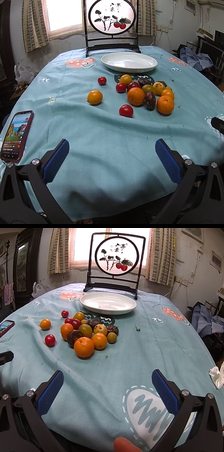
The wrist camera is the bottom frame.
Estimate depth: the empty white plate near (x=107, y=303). 491 mm.
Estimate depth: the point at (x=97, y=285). 672 mm.
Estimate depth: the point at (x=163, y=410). 139 mm.
